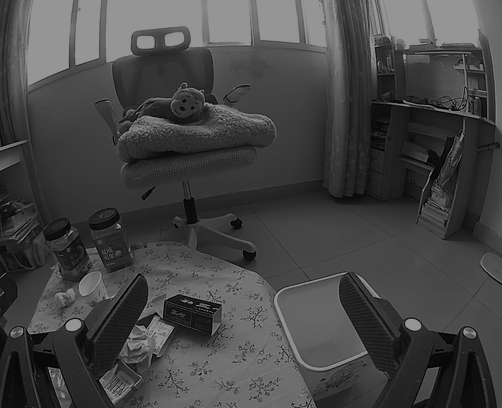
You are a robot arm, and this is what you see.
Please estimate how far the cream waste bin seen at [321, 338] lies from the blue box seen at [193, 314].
About 35.9 cm apart.
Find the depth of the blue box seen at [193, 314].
I'd estimate 38.3 cm.
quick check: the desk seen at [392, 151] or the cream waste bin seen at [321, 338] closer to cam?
the cream waste bin
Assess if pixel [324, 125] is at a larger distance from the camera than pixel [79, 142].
yes
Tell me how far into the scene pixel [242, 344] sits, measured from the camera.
Maybe 36.9 cm.
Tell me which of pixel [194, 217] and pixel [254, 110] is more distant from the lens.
That would be pixel [254, 110].
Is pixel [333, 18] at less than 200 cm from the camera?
yes
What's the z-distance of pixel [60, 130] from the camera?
About 105.1 cm.
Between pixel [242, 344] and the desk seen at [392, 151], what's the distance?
I'd say 157.2 cm.
